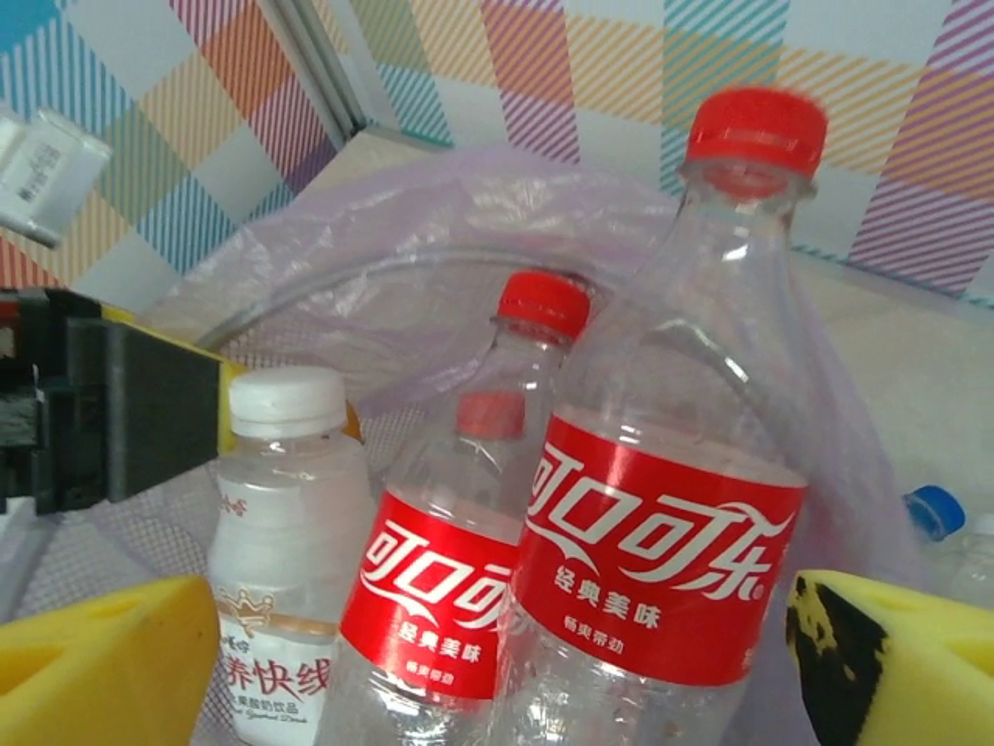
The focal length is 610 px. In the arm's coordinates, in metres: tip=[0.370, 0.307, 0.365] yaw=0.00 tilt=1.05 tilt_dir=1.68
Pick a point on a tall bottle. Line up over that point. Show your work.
Tall bottle: pixel (668, 527)
Spot straight below the gripper: (545, 661)
Error right in the picture: about 0.030 m
Error up in the picture: about 0.022 m
Picture right, in the arm's axes = (cos(yaw), sin(yaw)) = (cos(0.00), sin(0.00)) = (1.000, 0.000)
Picture up, in the arm's axes = (-sin(yaw), cos(yaw)) = (0.000, 1.000)
Move = error right * picture right + error up * picture up = 0.030 * (1.000, 0.000) + 0.022 * (0.000, 1.000) = (0.030, 0.022) m
Target = tip + move = (0.370, 0.307) + (0.030, 0.022) = (0.400, 0.329) m
Length of the move = sqrt(0.030^2 + 0.022^2) = 0.037 m
Lined up before moving (within 0.02 m)? 0.037 >= 0.02, so no
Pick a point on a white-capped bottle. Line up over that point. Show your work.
White-capped bottle: pixel (288, 622)
Spot straight below the gripper: (545, 661)
Error right in the picture: about -0.091 m
Error up in the picture: about 0.022 m
Picture right, in the arm's axes = (cos(yaw), sin(yaw)) = (cos(0.00), sin(0.00)) = (1.000, 0.000)
Picture up, in the arm's axes = (-sin(yaw), cos(yaw)) = (0.000, 1.000)
Move = error right * picture right + error up * picture up = -0.091 * (1.000, 0.000) + 0.022 * (0.000, 1.000) = (-0.091, 0.022) m
Target = tip + move = (0.370, 0.307) + (-0.091, 0.022) = (0.279, 0.329) m
Length of the move = sqrt((-0.091)^2 + 0.022^2) = 0.094 m
Lined up before moving (within 0.02 m)? 0.094 >= 0.02, so no
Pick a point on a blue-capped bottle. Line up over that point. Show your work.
Blue-capped bottle: pixel (937, 513)
Spot straight below the gripper: (545, 661)
Error right in the picture: about 0.215 m
Error up in the picture: about 0.109 m
Picture right, in the arm's axes = (cos(yaw), sin(yaw)) = (cos(0.00), sin(0.00)) = (1.000, 0.000)
Picture up, in the arm's axes = (-sin(yaw), cos(yaw)) = (0.000, 1.000)
Move = error right * picture right + error up * picture up = 0.215 * (1.000, 0.000) + 0.109 * (0.000, 1.000) = (0.215, 0.109) m
Target = tip + move = (0.370, 0.307) + (0.215, 0.109) = (0.585, 0.416) m
Length of the move = sqrt(0.215^2 + 0.109^2) = 0.241 m
Lined up before moving (within 0.02 m)? 0.241 >= 0.02, so no
